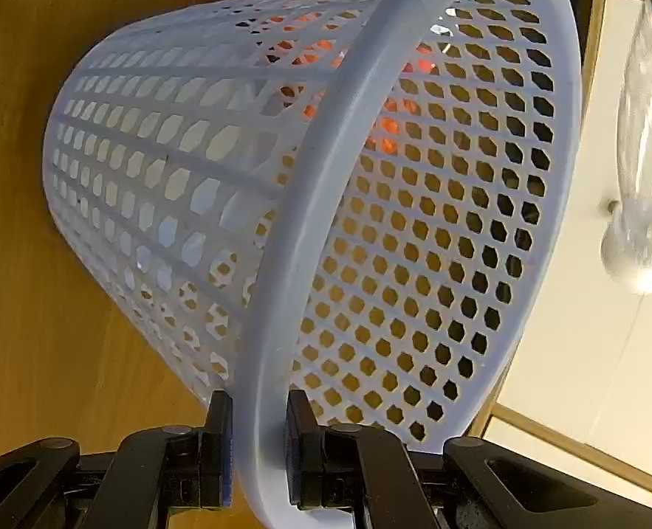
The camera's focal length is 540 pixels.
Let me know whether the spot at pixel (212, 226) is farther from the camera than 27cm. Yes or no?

No.

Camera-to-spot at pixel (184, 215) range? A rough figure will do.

Approx. 13cm.

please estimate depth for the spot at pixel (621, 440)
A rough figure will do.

Approx. 61cm.

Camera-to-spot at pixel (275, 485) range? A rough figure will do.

Approx. 12cm.

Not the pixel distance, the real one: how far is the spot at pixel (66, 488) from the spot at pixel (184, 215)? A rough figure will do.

Approx. 7cm.

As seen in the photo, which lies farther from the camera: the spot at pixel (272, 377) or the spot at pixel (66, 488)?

The spot at pixel (272, 377).

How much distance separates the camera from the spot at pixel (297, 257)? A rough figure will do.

Approx. 10cm.

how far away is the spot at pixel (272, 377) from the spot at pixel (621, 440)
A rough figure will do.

Approx. 66cm.

